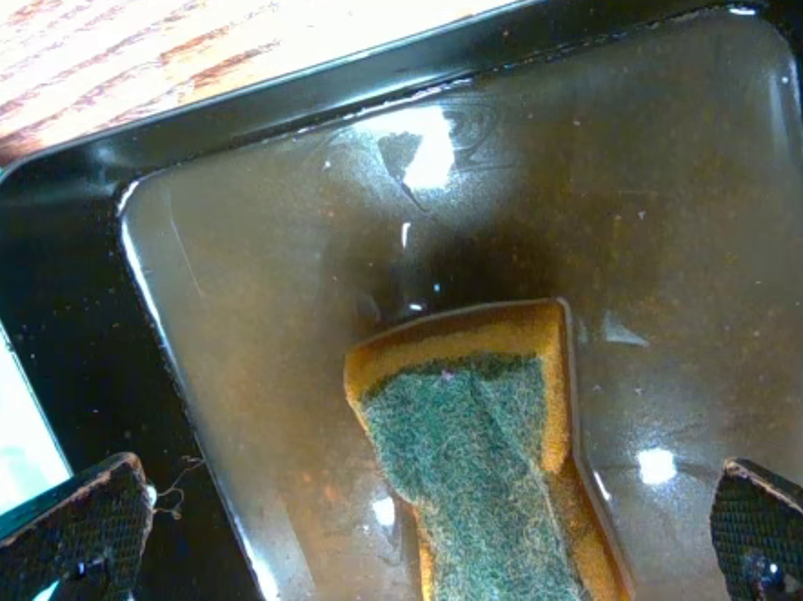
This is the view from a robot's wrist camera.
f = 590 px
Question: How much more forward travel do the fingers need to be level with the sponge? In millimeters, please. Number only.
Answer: 33

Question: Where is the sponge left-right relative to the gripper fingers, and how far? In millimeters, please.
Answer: right: 7

